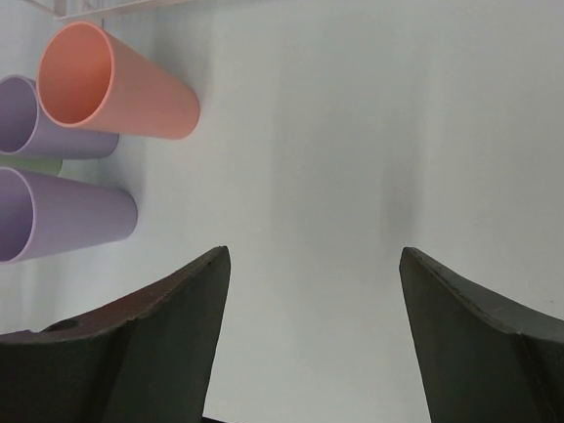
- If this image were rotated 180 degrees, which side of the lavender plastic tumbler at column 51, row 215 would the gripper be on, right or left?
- Left.
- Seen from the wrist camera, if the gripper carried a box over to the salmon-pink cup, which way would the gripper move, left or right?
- Left.
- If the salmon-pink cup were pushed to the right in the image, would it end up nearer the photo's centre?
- Yes.
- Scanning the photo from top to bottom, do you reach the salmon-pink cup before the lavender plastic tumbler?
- Yes.
